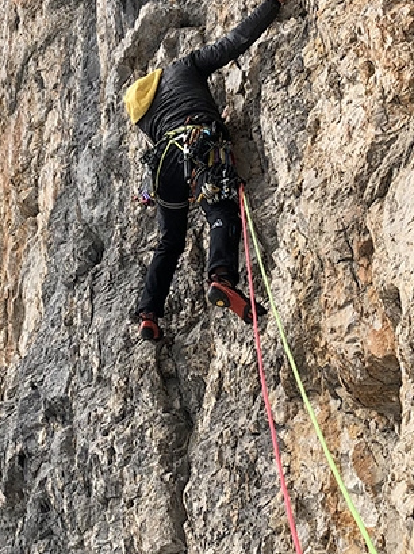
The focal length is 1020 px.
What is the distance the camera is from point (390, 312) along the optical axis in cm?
466

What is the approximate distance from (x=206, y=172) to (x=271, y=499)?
192 cm

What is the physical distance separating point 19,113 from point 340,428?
541 cm

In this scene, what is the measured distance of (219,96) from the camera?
6480 millimetres

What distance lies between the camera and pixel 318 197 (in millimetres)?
5267

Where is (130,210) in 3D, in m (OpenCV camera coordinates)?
(-0.53, -0.45, 7.09)

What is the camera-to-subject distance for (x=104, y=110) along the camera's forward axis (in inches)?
300

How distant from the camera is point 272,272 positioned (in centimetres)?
562

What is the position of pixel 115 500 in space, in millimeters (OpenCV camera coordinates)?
(-572, 1405, 6320)

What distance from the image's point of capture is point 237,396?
573cm

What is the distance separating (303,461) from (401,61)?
1968 millimetres

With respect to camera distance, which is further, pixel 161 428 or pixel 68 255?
pixel 68 255

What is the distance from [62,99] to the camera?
8.45 m

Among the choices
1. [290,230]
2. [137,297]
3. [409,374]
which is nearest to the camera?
[409,374]

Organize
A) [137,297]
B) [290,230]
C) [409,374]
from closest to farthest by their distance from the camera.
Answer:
[409,374] → [290,230] → [137,297]

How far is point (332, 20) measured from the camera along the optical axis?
558cm

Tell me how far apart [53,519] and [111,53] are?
3424 mm

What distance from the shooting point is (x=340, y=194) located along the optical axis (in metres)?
5.11

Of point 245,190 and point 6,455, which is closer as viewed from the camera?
point 245,190

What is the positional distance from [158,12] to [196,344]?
240cm

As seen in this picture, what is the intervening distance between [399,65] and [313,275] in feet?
3.48

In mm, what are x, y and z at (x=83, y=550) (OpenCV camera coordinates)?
(-823, 1824, 6663)

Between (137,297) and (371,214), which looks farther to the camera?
(137,297)
